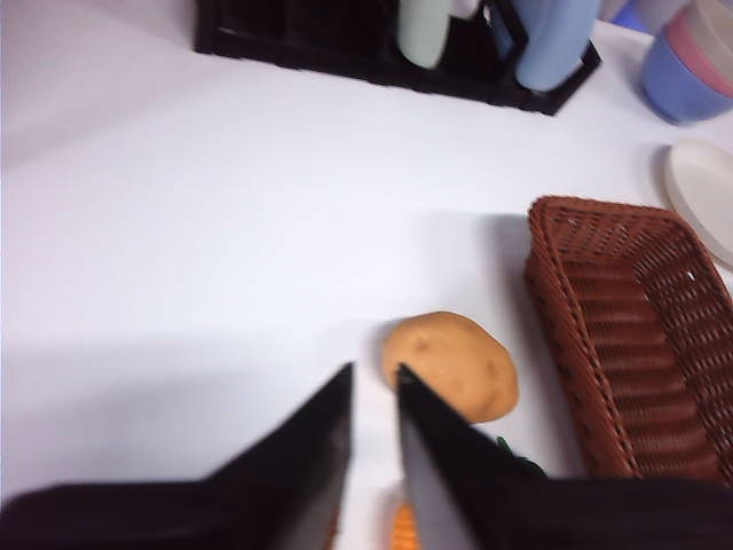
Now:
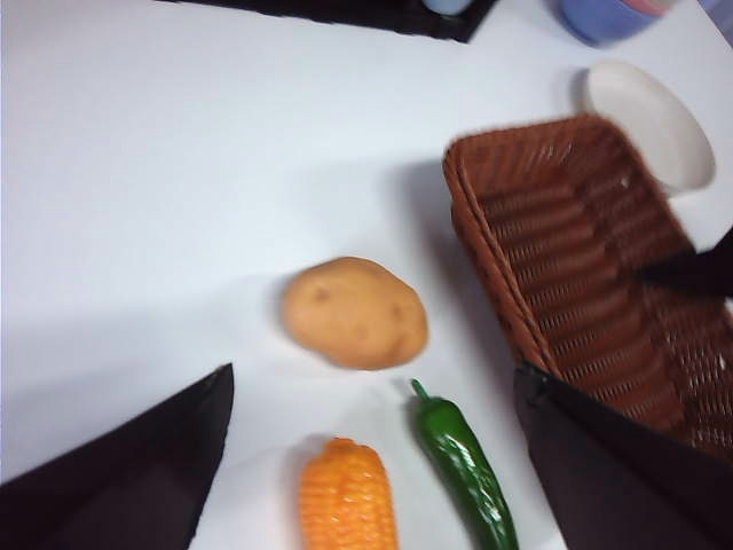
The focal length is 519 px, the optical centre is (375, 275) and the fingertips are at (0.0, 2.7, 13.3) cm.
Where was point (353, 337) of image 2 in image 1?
[450, 388]
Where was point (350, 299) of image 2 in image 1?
[449, 353]
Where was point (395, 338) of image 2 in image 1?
[489, 393]
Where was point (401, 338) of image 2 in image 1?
[494, 394]
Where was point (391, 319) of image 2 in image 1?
[485, 374]
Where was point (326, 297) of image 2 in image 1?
[427, 348]
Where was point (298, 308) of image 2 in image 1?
[399, 356]
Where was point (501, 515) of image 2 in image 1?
out of view
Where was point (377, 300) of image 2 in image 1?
[473, 356]
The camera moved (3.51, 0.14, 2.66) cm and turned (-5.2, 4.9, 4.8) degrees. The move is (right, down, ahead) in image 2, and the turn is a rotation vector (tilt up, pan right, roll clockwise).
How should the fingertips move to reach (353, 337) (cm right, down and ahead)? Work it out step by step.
Match in image 1: (450, 388)
Lens distortion: small
Corrected for the turn = (450, 388) rotated by (5.2, -4.9, -4.8) degrees = (411, 334)
Parallax in x = 411 - 353 = 58 px
Pixels from centre = 411 - 375 = 36 px
Depth = (focal length · move right - pixels from centre · move ahead) / parallax = (519 · 3.51 - 36 · 2.66) / 58 = (1821.69 - 95.76) / 58 = 1725.93 / 58 = 29.8 cm
Right of the camera = (x - centre x) · depth / focal length = (353 - 375) · 29.8 / 519 = -1.3 cm
Down from the camera = (y - centre y) · depth / focal length = (337 - 275) · 29.8 / 519 = 3.6 cm
Offset = (right, down, depth) - fingertips = (-1.3, 3.6, 29.8) - (0.0, 2.7, 13.3) = (-1.3, 0.9, 16.5) cm
Between the fingers? no
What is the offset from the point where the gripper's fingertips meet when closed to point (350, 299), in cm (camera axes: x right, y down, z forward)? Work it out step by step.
Match in image 1: (449, 353)
Lens distortion: small
Corrected for the turn = (449, 353) rotated by (5.2, -4.9, -4.8) degrees = (408, 300)
Parallax in x = 408 - 350 = 58 px
Pixels from centre = 408 - 375 = 33 px
Depth = (focal length · move right - pixels from centre · move ahead) / parallax = (519 · 3.51 - 33 · 2.66) / 58 = (1821.69 - 87.78) / 58 = 1733.91 / 58 = 29.9 cm
Right of the camera = (x - centre x) · depth / focal length = (350 - 375) · 29.9 / 519 = -1.4 cm
Down from the camera = (y - centre y) · depth / focal length = (299 - 275) · 29.9 / 519 = 1.4 cm
Offset = (right, down, depth) - fingertips = (-1.4, 1.4, 29.9) - (0.0, 2.7, 13.3) = (-1.4, -1.3, 16.6) cm
Between the fingers? no
